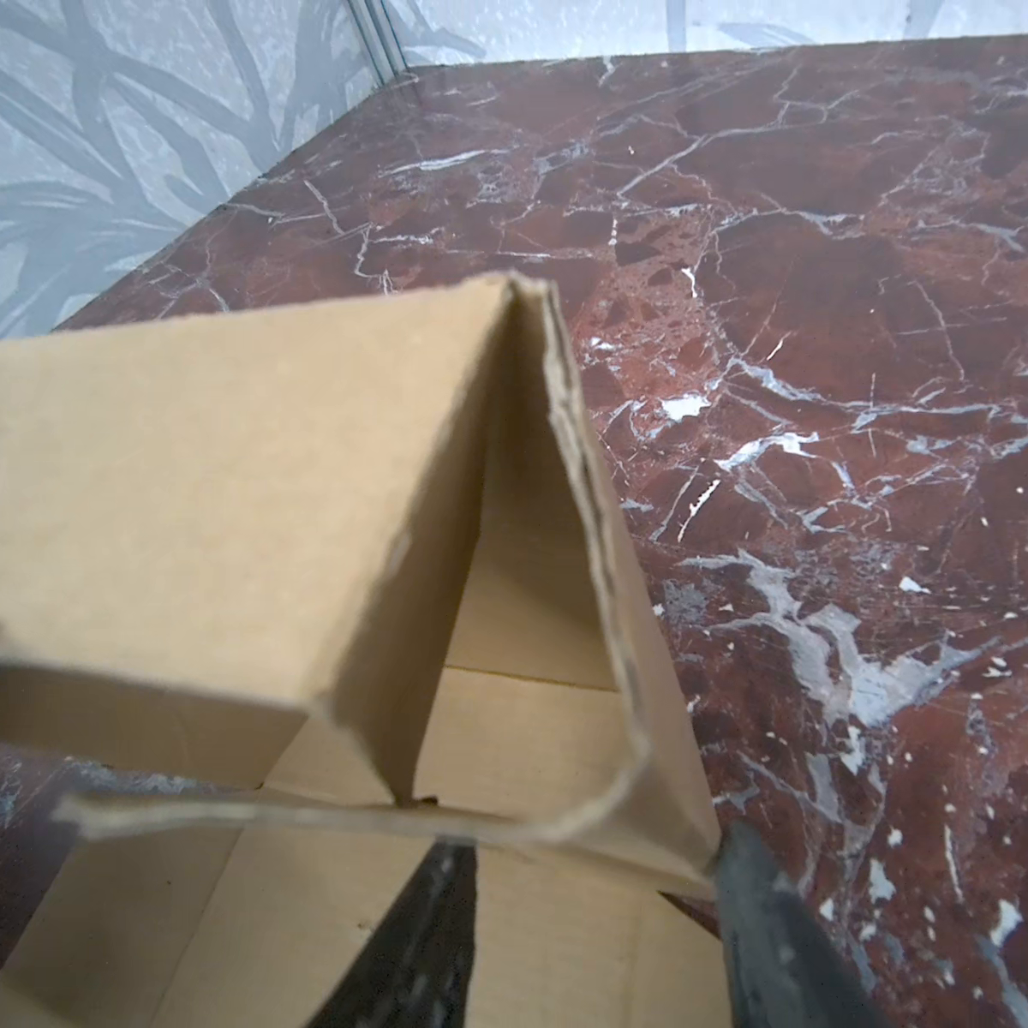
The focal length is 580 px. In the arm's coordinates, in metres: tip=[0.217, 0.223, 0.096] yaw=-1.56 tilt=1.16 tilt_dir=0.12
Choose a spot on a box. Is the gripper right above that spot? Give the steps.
Box: pixel (270, 540)
Spot straight below the gripper: (659, 916)
Offset right in the image: about -0.013 m
Offset up in the image: about 0.013 m
Image right, in the arm's axes = (cos(yaw), sin(yaw)) = (cos(-1.56), sin(-1.56)) = (0.011, -1.000)
Image up, in the arm's axes = (-sin(yaw), cos(yaw)) = (1.000, 0.011)
Move = offset right * image right + offset up * image up = -0.013 * (0.011, -1.000) + 0.013 * (1.000, 0.011) = (0.013, 0.013) m
New position = tip + move = (0.217, 0.223) + (0.013, 0.013) = (0.230, 0.236) m
Distance to move = sqrt(0.013^2 + 0.013^2) = 0.018 m
Lined up (within 0.02 m)? 0.018 < 0.02, so yes
